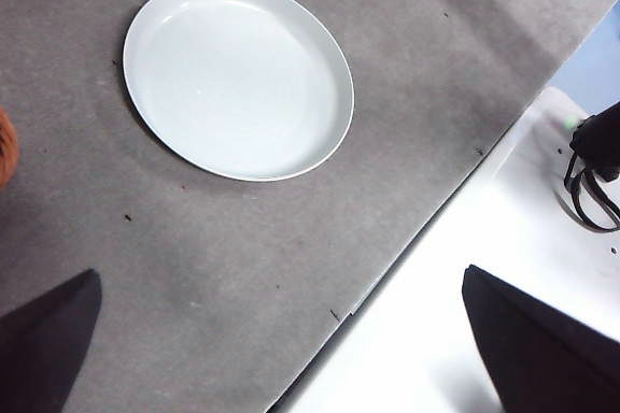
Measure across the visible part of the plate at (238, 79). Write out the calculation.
True size: about 18.7 cm
Edge pixels: (130, 25), (345, 133)
Size in pixels = sqrt((345 - 130)^2 + (133 - 25)^2) = 241 px
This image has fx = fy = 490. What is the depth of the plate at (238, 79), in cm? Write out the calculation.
Depth = focal length * true size / size in pixels = 490 * 18.7 / 241 = 38.0 cm
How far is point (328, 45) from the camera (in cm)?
43.1
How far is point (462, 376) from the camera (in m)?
0.37
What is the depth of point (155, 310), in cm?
31.1
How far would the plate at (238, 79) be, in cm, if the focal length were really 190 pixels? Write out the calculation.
Depth = focal length * true size / size in pixels = 190 * 18.7 / 241 = 14.7 cm
